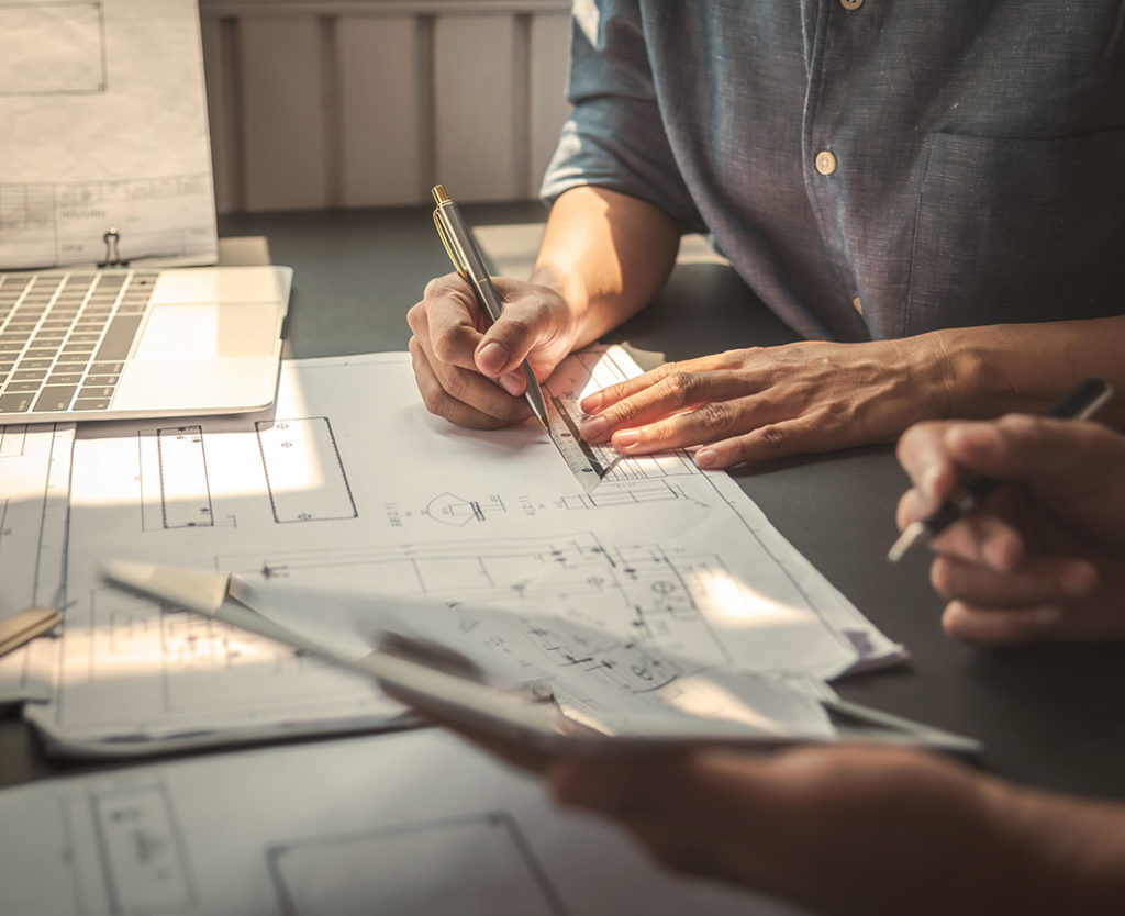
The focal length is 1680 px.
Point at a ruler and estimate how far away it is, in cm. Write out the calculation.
Position in the image: (576, 446)
Endpoints: (547, 393), (601, 481)
Size in the image = √((601 - 547)² + (481 - 393)²) = 103 px
Actual size ≈ 4.9 cm
Depth = focal length · actual size / size in the image = 1680 · 4.9 / 103 = 79.9 cm
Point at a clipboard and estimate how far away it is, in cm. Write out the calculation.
Position in the image: (487, 702)
Endpoints: (109, 581), (980, 749)
Size in the image = √((980 - 109)² + (749 - 581)²) = 887 px
Actual size ≈ 31.8 cm
Depth = focal length · actual size / size in the image = 1680 · 31.8 / 887 = 60.2 cm
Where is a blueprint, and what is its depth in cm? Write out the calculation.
Position in the image: (407, 544)
Endpoints: (68, 563), (886, 638)
Size in the image = √((886 - 68)² + (638 - 563)²) = 821 px
Actual size ≈ 34.1 cm
Depth = focal length · actual size / size in the image = 1680 · 34.1 / 821 = 69.8 cm
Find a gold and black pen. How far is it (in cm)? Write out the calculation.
Position in the image: (478, 281)
Endpoints: (433, 189), (548, 429)
Size in the image = √((548 - 433)² + (429 - 189)²) = 266 px
Actual size ≈ 13.6 cm
Depth = focal length · actual size / size in the image = 1680 · 13.6 / 266 = 85.9 cm
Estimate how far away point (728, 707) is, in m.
0.610
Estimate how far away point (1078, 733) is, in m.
0.602
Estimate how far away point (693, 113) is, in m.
1.007
